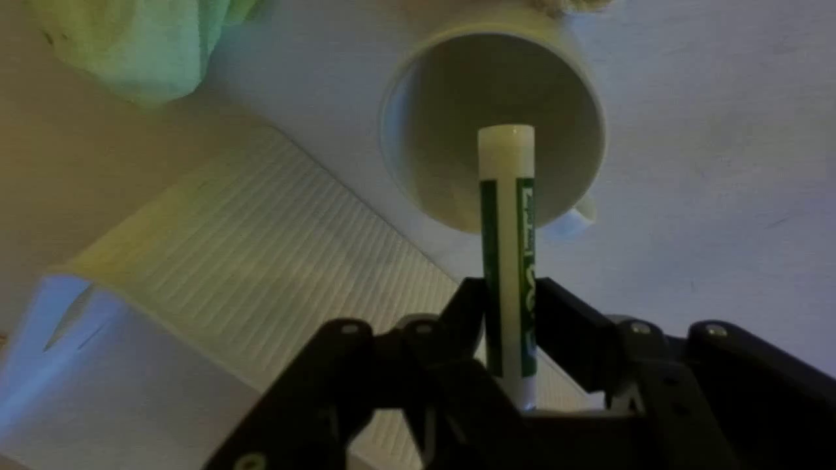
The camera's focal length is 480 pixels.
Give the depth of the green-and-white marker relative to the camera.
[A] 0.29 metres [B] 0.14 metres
[B]
